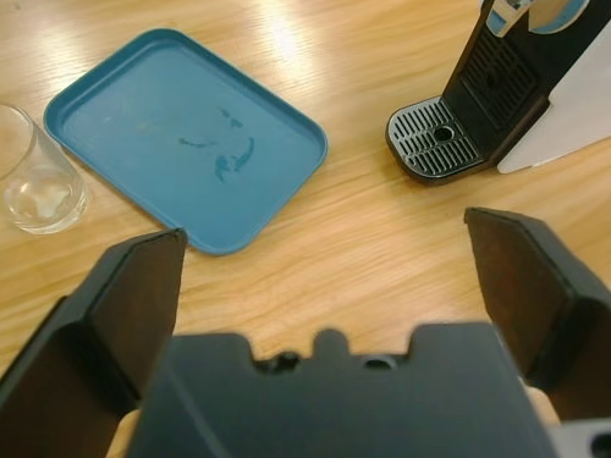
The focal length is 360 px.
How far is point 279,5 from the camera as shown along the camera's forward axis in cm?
44.5

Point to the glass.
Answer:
(4, 167)

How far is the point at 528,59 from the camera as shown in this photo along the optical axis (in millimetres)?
265

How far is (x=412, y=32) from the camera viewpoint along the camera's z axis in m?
0.44

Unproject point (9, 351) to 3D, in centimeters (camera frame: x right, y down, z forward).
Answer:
(-22.9, 9.5, 28.0)

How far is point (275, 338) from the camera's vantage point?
29.2cm

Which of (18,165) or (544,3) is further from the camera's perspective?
(18,165)

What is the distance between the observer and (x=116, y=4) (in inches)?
17.05

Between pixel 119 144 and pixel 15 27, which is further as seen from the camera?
pixel 15 27

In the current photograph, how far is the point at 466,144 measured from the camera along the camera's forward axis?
0.35 metres

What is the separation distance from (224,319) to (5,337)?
0.17m

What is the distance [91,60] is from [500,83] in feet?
1.30

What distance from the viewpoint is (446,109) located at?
1.186 ft

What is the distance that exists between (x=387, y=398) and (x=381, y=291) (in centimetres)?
27.3

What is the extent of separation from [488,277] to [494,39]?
0.26 m

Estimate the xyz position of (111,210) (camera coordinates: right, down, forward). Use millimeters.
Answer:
(-172, -16, 332)

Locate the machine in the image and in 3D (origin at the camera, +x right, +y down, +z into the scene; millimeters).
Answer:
(556,50), at (167, -118, 242)

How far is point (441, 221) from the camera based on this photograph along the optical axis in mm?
342

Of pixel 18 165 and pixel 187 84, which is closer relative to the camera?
pixel 18 165
